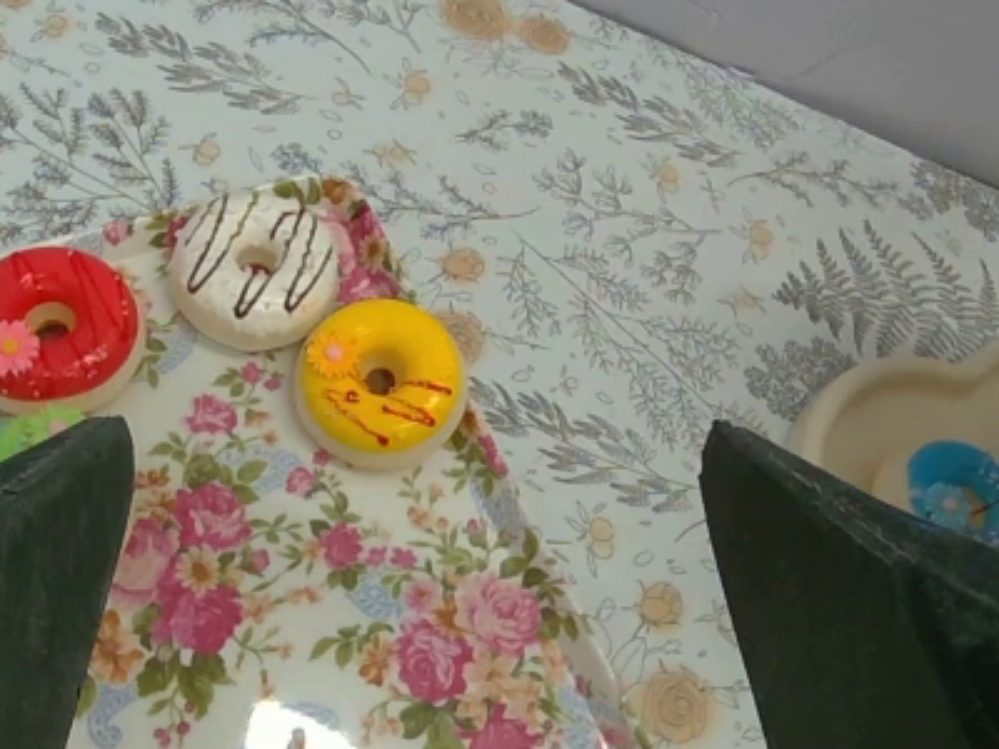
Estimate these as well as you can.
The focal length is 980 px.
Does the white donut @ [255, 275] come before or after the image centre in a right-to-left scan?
after
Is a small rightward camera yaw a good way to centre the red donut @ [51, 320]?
no
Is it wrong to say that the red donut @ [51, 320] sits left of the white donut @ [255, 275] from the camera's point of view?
no
